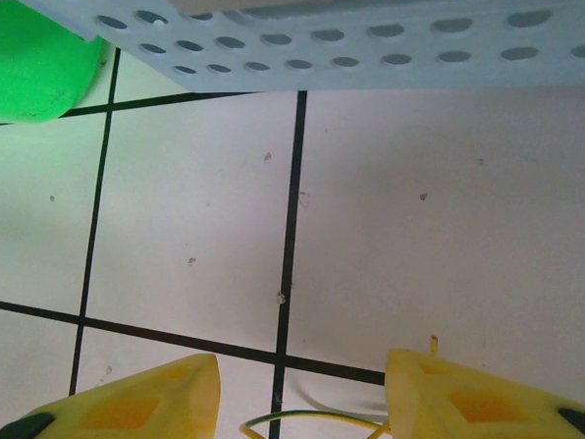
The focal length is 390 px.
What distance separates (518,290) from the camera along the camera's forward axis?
4.20 inches

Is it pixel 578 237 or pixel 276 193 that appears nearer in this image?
pixel 578 237

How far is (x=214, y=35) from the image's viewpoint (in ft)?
0.35

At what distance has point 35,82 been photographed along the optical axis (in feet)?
0.54

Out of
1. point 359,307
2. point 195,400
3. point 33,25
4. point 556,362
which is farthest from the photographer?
point 33,25

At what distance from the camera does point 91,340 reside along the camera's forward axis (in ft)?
0.55

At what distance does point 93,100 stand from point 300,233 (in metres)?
0.13

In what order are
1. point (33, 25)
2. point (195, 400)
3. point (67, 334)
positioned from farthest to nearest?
1. point (67, 334)
2. point (33, 25)
3. point (195, 400)

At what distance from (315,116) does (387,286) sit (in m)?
0.06

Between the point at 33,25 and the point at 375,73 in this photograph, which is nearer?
the point at 375,73

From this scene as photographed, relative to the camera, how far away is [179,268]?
154 millimetres

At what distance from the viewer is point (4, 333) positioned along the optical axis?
19.3cm

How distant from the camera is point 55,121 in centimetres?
20.0

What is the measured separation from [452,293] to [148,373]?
0.09 m

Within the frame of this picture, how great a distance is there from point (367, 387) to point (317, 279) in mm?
37

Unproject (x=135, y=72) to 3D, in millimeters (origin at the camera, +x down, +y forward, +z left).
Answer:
(-68, 180, 73)

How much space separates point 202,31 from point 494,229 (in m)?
0.10

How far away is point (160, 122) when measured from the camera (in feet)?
0.56

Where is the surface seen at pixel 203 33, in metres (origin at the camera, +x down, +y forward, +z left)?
(-0.050, 0.105, 0.024)

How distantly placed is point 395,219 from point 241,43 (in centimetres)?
6.9

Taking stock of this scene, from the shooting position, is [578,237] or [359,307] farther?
[359,307]

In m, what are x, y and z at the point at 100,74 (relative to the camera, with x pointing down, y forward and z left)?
(-0.071, 0.190, 0.094)

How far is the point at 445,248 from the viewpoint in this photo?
116mm
